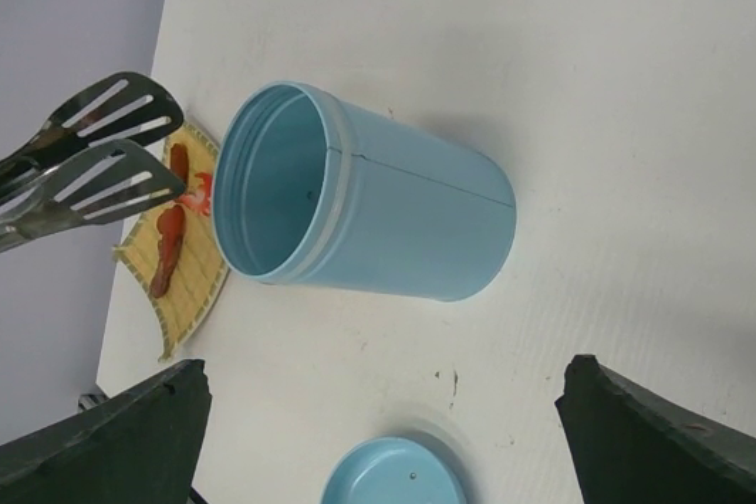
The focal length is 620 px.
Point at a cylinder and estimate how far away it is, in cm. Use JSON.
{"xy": [411, 225], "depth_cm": 32.3}
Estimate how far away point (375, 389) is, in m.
0.466
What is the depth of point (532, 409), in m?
0.369
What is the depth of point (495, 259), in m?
0.383
